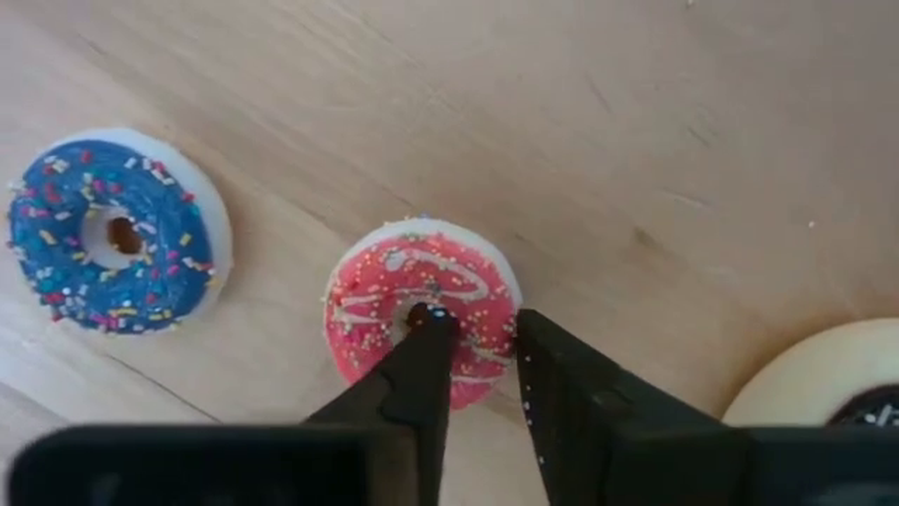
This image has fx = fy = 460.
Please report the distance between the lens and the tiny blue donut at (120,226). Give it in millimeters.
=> 110
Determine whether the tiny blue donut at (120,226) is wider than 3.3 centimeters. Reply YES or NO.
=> YES
